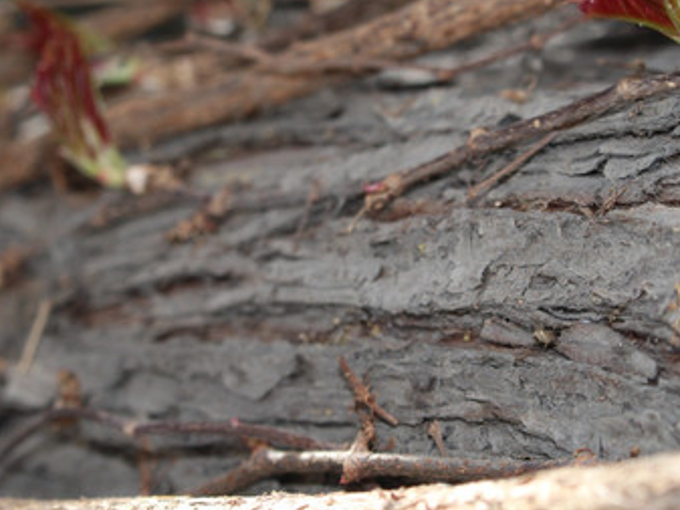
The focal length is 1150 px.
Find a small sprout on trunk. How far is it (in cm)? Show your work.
Location: (71, 97)
Edges: (27, 1), (107, 186)
Size in pixels = √((107 − 27)² + (186 − 1)²) = 202 px
Real size ≈ 3.5 cm
Distance from the camera = focal length × real size / size in pixels = 1150 × 3.5 / 202 = 19.9 cm
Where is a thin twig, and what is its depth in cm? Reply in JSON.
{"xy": [541, 125], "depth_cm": 16.3}
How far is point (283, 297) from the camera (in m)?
0.176
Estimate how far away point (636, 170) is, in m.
0.155
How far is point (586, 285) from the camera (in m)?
0.151
